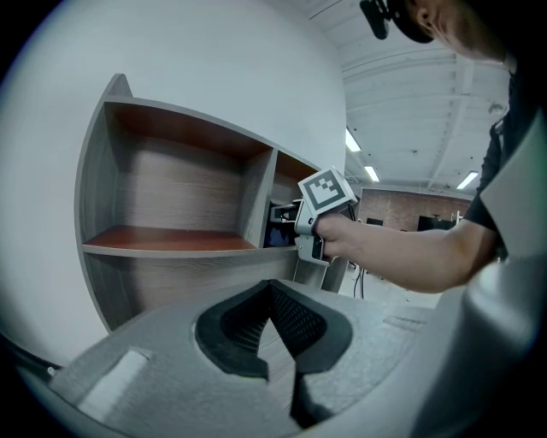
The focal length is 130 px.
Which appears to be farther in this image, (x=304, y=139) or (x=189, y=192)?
(x=304, y=139)

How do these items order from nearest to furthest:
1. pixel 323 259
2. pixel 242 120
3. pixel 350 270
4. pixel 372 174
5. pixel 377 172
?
pixel 323 259 < pixel 242 120 < pixel 350 270 < pixel 372 174 < pixel 377 172

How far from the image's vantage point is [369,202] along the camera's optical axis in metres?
4.486

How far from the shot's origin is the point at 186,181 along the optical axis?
265 mm

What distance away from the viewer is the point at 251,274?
42.1cm

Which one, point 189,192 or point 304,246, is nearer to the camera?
point 304,246

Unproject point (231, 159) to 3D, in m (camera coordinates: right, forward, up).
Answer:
(-0.112, 0.320, 0.155)

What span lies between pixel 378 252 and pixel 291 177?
0.366 meters

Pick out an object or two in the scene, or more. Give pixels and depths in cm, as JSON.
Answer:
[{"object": "shelf", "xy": [170, 239], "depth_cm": 20.0}]

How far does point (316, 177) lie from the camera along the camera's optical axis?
7.85 inches

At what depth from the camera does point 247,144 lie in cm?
23.4

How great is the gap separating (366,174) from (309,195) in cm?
536.7

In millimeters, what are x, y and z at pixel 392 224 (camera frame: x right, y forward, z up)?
(4492, 3813, -272)

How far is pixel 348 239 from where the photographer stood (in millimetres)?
193

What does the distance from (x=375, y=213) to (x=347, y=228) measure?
18.646 ft

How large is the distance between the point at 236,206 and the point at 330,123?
27.11 inches

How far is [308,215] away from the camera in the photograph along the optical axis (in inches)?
8.02

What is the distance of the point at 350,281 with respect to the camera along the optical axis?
2159mm
